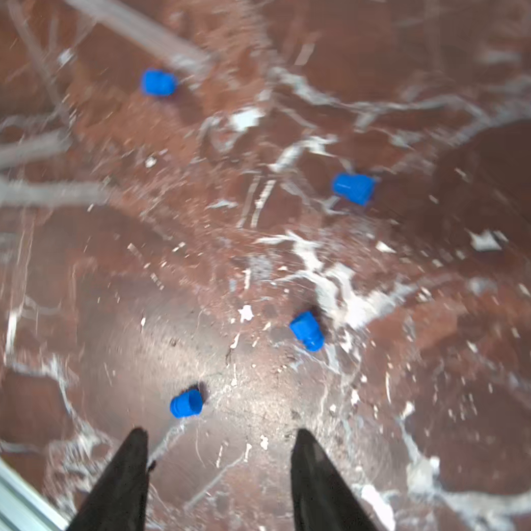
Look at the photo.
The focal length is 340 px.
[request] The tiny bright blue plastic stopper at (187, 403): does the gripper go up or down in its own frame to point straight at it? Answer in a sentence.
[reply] For pointing at the tiny bright blue plastic stopper at (187, 403), the required vertical shift in gripper coordinates is down.
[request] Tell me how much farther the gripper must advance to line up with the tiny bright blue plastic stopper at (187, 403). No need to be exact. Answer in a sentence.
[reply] The axial distance from the jaws to the tiny bright blue plastic stopper at (187, 403) is 4 in.
